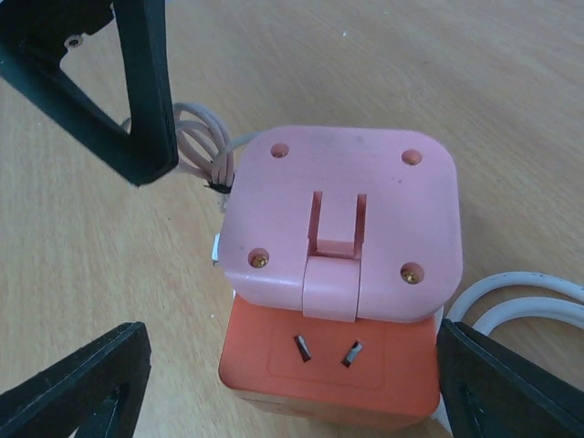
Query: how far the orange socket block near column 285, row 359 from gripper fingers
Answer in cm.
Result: 0.5
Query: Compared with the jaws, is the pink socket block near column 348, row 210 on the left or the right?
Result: right
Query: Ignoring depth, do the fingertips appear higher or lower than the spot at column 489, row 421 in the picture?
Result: higher
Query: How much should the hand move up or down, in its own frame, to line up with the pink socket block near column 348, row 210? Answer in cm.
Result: up 3.0
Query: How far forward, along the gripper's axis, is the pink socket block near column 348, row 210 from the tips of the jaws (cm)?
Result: 1.9
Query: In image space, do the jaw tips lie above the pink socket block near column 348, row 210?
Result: no
